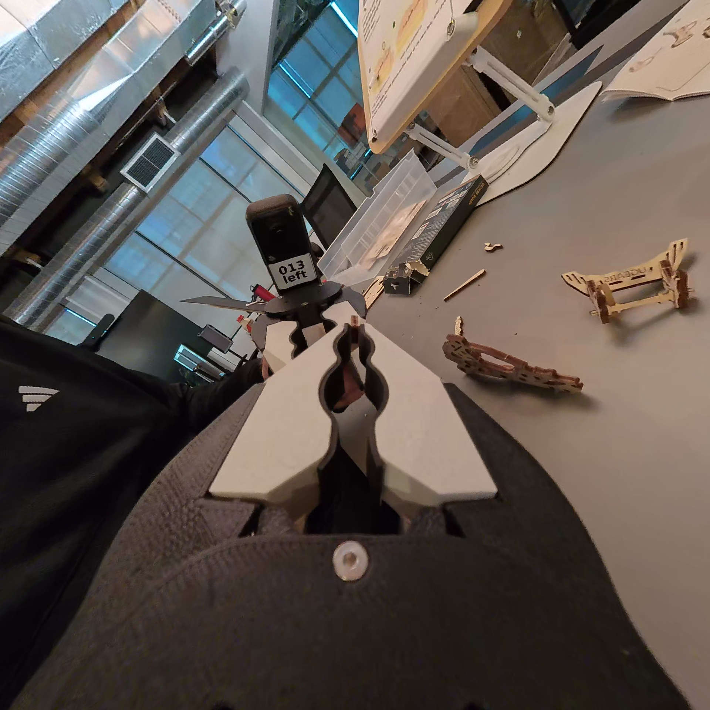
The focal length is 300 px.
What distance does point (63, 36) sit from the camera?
80.93 inches

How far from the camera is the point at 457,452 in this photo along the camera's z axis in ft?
0.239

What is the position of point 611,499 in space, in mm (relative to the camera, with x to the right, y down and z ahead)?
(113, 64, 131)

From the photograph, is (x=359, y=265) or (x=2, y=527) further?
(x=359, y=265)

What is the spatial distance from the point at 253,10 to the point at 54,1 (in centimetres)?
216.1

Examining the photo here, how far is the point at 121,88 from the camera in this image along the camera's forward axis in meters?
2.634

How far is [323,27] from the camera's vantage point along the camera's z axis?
4.849 meters

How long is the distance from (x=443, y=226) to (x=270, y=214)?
0.940 ft

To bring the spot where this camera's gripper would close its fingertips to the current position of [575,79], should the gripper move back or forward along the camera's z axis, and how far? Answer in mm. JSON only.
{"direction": "forward", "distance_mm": 297}

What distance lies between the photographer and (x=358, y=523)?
251 mm

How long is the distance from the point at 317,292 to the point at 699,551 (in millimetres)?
262

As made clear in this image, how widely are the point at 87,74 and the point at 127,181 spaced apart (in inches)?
63.16

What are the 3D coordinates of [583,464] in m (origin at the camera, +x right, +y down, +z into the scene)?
(0.113, 0.054, 0.147)

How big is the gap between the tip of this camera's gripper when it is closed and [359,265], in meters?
0.509

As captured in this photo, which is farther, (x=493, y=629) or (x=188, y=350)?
(x=188, y=350)

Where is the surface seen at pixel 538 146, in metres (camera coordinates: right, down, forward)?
(0.245, -0.279, 0.398)

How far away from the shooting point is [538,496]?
64 millimetres

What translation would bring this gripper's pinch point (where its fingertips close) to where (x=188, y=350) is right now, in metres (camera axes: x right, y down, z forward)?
(-1.027, -0.016, 1.683)

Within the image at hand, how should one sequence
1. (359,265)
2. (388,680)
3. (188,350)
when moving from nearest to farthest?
(388,680)
(359,265)
(188,350)

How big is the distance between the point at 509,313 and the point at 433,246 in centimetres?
21.9

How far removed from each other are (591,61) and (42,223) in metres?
4.994

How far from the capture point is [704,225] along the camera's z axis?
0.560ft

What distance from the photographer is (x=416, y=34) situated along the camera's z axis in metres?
0.378

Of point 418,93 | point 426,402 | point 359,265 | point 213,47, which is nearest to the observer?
point 426,402

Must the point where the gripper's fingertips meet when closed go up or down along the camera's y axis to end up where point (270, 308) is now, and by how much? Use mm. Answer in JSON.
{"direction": "up", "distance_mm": 26}

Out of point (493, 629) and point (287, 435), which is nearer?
point (493, 629)

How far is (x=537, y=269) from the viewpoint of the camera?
26.0 cm
